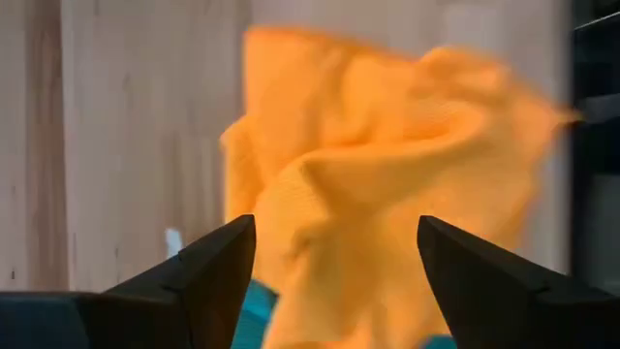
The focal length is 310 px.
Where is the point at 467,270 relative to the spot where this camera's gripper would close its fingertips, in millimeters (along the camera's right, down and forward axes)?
(29, 5, -31)

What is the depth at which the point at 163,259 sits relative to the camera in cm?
18.0

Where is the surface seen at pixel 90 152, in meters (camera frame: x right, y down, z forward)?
(-0.122, -0.014, 0.171)

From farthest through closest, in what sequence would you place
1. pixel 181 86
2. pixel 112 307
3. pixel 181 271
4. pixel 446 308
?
pixel 181 86, pixel 446 308, pixel 181 271, pixel 112 307

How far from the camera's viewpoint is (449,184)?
17.9 cm

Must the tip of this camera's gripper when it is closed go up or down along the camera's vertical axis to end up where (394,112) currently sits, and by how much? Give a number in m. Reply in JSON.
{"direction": "up", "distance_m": 0.055}

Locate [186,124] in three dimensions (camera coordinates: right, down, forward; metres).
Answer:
(-0.073, -0.031, 0.182)

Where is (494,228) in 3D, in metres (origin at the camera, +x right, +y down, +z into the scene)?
(0.110, 0.031, 0.188)

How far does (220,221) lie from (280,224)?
52mm

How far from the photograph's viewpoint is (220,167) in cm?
18.7

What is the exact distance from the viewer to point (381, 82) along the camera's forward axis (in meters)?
0.174

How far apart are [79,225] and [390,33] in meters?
0.221

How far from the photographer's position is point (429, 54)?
197 millimetres

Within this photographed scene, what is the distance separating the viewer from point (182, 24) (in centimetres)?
18.1

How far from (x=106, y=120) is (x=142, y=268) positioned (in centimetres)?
8.5

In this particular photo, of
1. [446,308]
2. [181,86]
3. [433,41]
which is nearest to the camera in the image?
[446,308]

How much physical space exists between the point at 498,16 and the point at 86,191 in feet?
0.965

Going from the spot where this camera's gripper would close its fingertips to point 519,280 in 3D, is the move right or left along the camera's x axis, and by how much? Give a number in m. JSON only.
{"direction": "right", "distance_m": 0.033}

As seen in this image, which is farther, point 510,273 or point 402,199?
point 402,199

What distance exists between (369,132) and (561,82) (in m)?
0.171

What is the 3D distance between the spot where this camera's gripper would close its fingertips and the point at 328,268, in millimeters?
58

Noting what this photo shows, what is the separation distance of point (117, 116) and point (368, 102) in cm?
14.0

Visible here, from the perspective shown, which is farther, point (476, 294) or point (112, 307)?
point (476, 294)

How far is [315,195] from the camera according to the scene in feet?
0.489

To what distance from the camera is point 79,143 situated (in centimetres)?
17.0

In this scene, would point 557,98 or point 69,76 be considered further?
point 557,98

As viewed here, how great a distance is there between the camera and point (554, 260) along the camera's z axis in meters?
0.236
